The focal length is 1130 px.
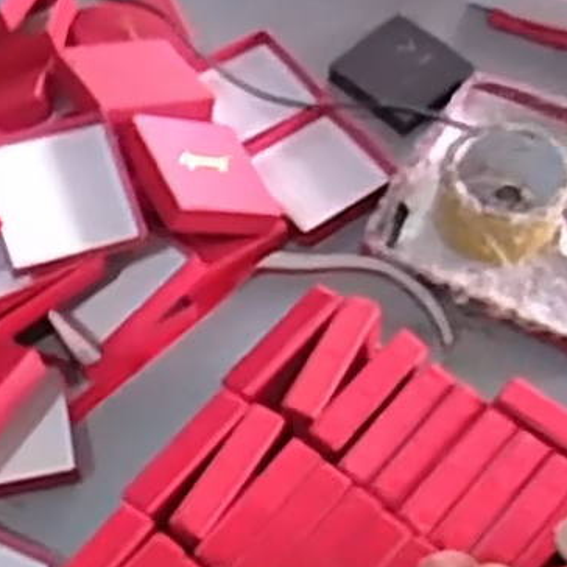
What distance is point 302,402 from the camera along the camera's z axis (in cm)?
66.6

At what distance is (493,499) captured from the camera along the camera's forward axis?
63.7 centimetres

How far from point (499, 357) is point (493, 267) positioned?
69 mm

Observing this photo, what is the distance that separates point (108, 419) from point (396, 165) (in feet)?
0.947

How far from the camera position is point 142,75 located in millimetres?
889

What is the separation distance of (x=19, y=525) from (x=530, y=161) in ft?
1.468

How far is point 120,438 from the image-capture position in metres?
0.767

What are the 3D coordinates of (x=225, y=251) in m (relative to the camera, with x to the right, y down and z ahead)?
(-0.042, -0.022, 0.810)

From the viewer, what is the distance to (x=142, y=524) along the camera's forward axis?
0.617 m

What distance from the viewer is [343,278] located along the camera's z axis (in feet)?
2.746

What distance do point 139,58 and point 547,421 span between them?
42.9cm

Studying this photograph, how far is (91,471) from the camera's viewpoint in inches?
28.93

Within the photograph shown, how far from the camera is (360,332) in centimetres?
69.3

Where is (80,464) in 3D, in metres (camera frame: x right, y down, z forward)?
(-0.133, 0.119, 0.726)

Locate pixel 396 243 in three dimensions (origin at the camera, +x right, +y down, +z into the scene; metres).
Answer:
(0.081, -0.027, 0.839)

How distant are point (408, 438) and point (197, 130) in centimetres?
30.8

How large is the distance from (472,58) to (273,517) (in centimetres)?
50.6

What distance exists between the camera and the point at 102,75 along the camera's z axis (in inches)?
34.70
